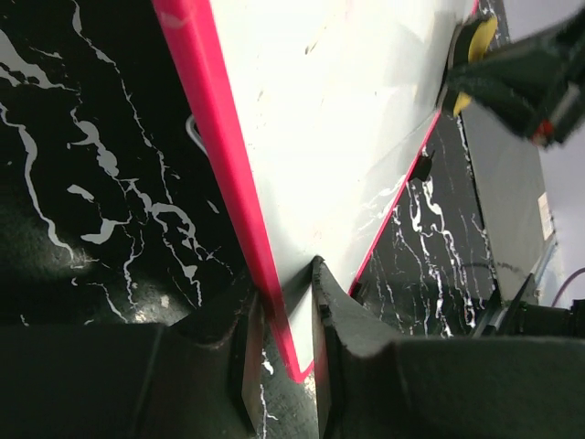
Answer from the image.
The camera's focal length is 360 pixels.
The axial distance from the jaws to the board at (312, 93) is 0.7 centimetres.
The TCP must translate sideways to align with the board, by 0.7 centimetres right.
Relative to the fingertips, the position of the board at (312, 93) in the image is higher.
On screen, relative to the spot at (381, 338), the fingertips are higher.
